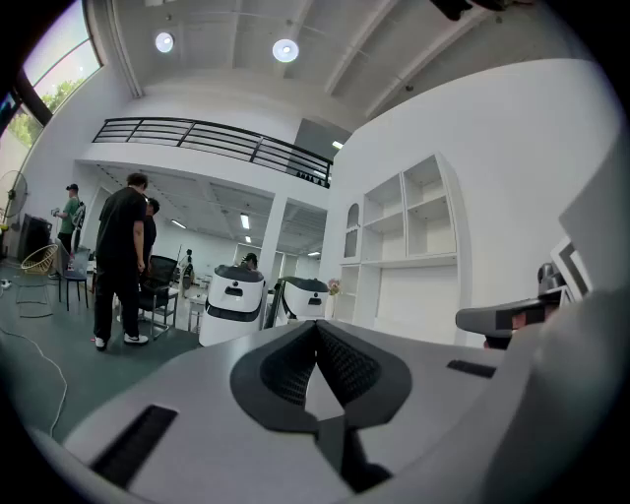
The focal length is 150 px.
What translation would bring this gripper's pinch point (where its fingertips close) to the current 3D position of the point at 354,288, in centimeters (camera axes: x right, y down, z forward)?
(39.0, 31.3, 129.7)

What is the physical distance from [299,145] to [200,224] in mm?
4248

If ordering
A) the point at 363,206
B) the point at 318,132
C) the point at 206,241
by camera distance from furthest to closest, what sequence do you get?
the point at 206,241, the point at 318,132, the point at 363,206

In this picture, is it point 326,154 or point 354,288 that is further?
point 326,154

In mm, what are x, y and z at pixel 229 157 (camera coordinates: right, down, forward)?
(-1395, -1554, 2034)

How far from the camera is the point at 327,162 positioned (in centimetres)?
301.3

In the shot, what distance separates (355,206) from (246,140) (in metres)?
2.587

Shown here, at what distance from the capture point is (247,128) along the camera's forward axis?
246.1 centimetres

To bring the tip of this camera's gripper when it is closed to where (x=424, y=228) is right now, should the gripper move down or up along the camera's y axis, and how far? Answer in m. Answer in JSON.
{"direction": "up", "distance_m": 0.207}

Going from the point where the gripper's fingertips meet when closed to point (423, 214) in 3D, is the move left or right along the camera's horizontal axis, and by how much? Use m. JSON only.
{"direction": "right", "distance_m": 0.690}

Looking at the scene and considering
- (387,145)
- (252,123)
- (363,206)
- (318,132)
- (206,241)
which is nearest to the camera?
(363,206)

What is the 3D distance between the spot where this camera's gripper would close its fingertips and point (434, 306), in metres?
1.011

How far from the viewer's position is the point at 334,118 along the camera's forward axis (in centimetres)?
307.1

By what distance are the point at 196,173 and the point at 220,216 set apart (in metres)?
2.028

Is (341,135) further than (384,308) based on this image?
Yes

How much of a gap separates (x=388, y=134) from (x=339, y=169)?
1287mm

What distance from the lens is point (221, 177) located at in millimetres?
1973

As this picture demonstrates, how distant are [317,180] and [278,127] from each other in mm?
1662

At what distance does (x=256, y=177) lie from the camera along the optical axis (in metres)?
2.204

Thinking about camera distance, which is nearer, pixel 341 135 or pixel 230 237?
pixel 341 135

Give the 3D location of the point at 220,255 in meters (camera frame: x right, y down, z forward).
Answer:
(-3.365, 0.137, 4.809)

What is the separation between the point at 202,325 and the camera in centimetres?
114.4

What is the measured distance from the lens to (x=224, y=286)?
4.020 ft

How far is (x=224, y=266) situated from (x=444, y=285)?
1.761 metres

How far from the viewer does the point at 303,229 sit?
4580mm

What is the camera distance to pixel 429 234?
0.846 m

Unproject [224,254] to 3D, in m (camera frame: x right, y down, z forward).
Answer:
(-3.220, 0.103, 4.908)
